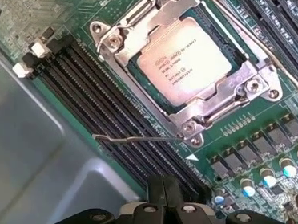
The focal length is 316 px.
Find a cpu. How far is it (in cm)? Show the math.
Pixel: (184, 62)
Endpoints: (156, 30), (206, 89)
Size in pixels = sqrt((206 - 156)^2 + (89 - 30)^2) = 77 px
Real size ≈ 4.5 cm
Depth = focal length * real size / size in pixels = 316 * 4.5 / 77 = 18.5 cm
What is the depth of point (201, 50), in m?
0.174
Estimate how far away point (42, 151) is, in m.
0.192
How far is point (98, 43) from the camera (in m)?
0.191
